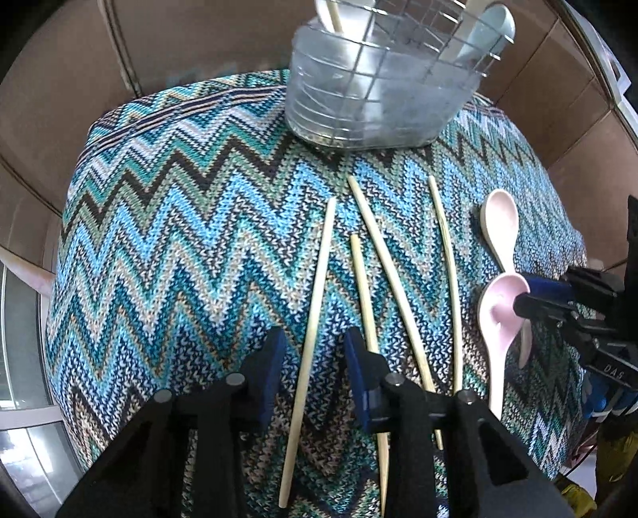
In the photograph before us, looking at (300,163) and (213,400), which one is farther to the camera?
(300,163)

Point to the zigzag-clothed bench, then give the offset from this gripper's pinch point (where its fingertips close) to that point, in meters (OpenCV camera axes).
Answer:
(180,239), offset (-0.082, -0.052, 0.001)

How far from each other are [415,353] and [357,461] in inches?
2.93

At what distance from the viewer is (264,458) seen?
0.10 m

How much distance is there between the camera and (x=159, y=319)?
0.380 ft

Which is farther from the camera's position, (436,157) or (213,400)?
(436,157)

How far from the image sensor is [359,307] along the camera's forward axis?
0.444 feet

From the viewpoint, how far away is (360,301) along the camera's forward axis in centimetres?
13.6

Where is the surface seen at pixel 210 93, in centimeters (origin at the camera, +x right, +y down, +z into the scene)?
(-10.2, -17.0, 17.6)

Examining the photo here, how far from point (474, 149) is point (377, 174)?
0.14m

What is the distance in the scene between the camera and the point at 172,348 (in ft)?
0.37

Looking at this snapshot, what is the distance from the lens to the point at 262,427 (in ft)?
0.21

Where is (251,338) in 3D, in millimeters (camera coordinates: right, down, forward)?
(-34, 37, 122)

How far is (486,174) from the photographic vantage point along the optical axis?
0.19 meters

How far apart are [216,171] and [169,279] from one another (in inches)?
3.06

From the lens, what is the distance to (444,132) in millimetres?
196

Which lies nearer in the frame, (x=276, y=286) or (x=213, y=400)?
(x=213, y=400)

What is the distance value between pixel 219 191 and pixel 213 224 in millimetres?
24
